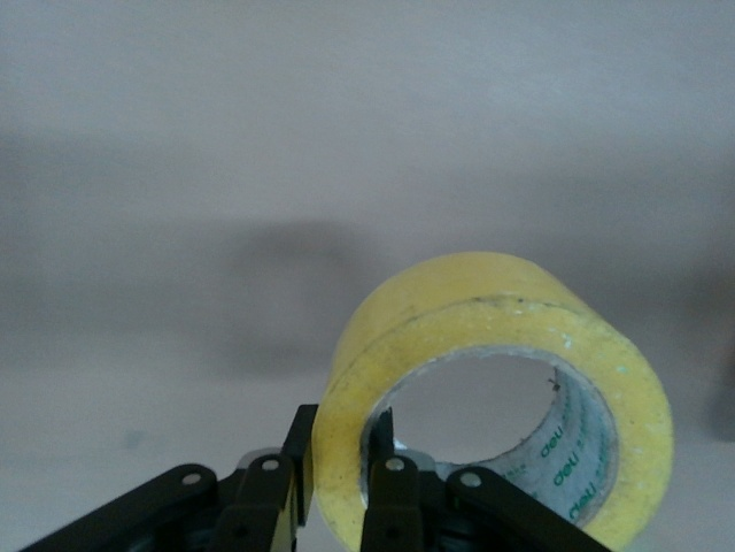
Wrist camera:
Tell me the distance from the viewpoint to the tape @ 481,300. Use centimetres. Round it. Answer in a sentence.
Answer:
The distance between the camera and the tape @ 481,300 comes out to 12 centimetres.
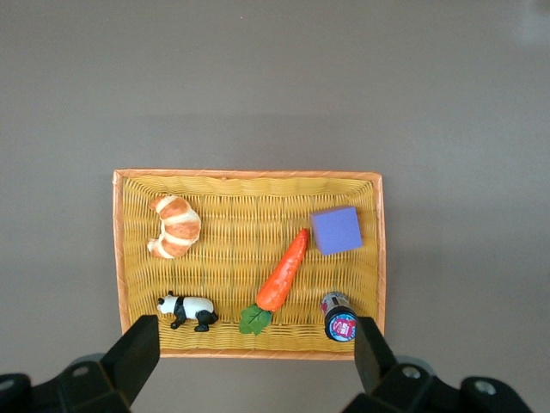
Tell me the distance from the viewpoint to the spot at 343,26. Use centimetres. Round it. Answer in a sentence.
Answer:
The distance between the camera and the spot at 343,26 comes out to 54 centimetres.
